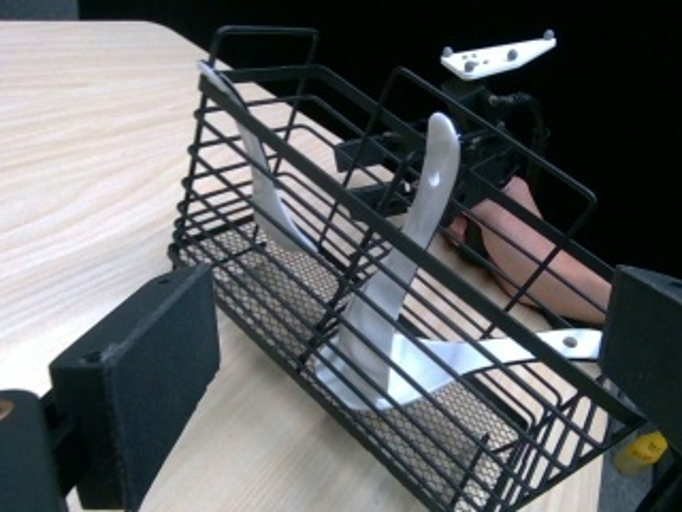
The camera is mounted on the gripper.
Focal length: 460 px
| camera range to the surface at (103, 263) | 268 mm. |
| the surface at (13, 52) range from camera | 401 mm. |
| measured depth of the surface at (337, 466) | 223 mm. |
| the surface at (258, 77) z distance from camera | 214 mm. |
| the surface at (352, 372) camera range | 197 mm. |
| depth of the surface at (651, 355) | 80 mm. |
